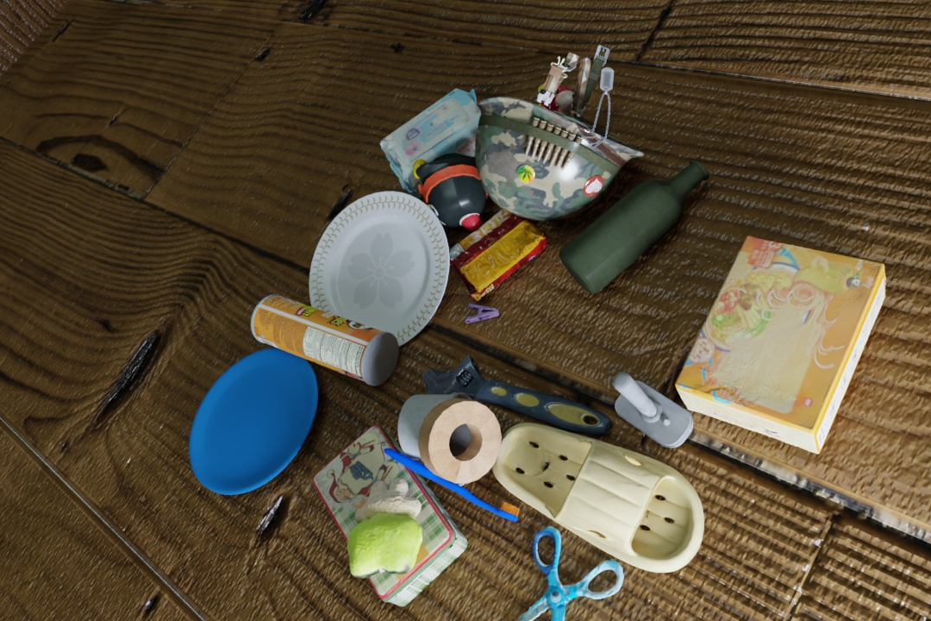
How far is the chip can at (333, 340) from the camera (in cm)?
111.4
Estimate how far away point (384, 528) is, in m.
0.867
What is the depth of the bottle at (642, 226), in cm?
99.2
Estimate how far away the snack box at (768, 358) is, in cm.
82.8
